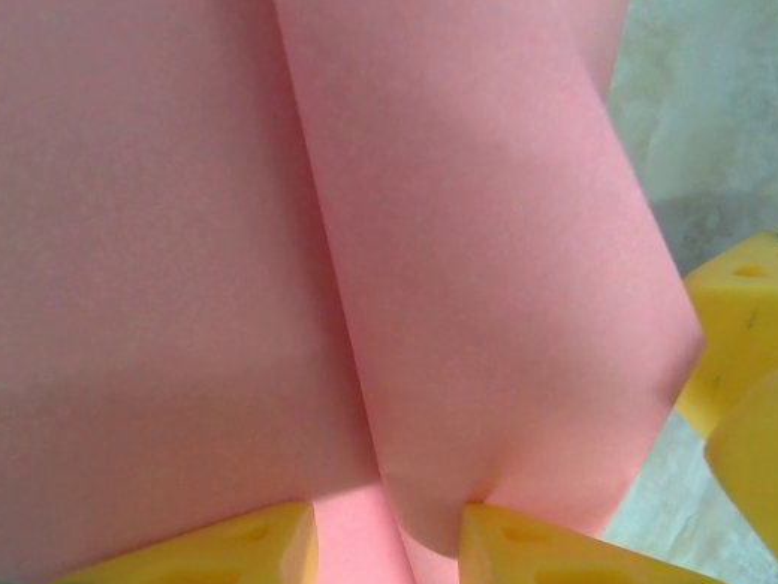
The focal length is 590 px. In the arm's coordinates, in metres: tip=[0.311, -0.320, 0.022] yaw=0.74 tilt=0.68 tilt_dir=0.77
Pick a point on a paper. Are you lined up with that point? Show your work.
Paper: pixel (162, 361)
Spot straight below the gripper: (366, 511)
Offset right in the image ≈ -0.027 m
Offset up in the image ≈ 0.037 m
Image right, in the arm's axes = (cos(yaw), sin(yaw)) = (cos(0.74), sin(0.74)) = (0.738, 0.674)
Image up, in the arm's axes = (-sin(yaw), cos(yaw)) = (-0.674, 0.738)
Move = offset right × image right + offset up × image up = -0.027 × (0.738, 0.674) + 0.037 × (-0.674, 0.738) = (-0.045, 0.009) m
Goal = tip + move = (0.311, -0.320) + (-0.045, 0.009) = (0.266, -0.311) m
Length of the move = √((-0.045)² + 0.009²) = 0.046 m
Lined up (within 0.02 m)? 0.046 ≥ 0.02, so no
